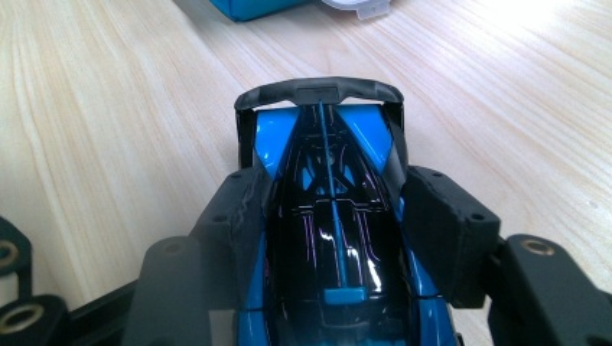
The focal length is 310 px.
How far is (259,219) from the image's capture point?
8.6 cm

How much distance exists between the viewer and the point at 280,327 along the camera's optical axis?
76 millimetres

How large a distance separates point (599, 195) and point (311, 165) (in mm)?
135

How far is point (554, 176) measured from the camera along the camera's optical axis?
0.469 feet

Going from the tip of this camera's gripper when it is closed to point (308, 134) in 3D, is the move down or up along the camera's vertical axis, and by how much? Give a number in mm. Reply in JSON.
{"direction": "up", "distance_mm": 19}

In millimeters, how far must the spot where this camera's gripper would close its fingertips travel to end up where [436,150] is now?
70

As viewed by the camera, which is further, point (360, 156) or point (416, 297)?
point (360, 156)

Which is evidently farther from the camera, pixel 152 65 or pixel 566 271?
pixel 152 65

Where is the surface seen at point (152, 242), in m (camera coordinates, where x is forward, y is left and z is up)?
(0.129, 0.063, -0.029)

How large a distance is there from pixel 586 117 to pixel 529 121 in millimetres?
31

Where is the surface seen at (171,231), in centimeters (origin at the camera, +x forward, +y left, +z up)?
(13.1, 5.6, -2.5)

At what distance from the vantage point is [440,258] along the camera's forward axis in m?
0.073

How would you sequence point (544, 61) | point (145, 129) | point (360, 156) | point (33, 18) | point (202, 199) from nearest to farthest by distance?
point (360, 156), point (202, 199), point (145, 129), point (544, 61), point (33, 18)

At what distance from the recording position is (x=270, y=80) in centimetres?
18.2

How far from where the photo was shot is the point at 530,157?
149mm

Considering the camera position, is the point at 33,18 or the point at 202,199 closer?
the point at 202,199

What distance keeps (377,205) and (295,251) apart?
2.6 cm

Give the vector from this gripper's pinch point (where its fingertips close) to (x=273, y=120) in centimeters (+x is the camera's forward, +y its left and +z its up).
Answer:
(0.1, 2.0, 2.5)

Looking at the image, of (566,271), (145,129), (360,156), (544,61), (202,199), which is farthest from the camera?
(544,61)

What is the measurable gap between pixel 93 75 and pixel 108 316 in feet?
0.594

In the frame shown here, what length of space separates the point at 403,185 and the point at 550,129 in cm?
12.1

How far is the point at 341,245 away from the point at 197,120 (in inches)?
4.69

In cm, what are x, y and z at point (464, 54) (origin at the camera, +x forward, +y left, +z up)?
(19.2, -9.8, 7.3)

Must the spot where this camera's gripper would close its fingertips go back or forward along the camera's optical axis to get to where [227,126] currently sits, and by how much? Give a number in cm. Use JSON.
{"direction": "forward", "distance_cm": 5.1}

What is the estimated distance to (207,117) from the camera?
6.57 inches

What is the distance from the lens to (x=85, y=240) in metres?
0.130

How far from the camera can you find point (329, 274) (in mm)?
75
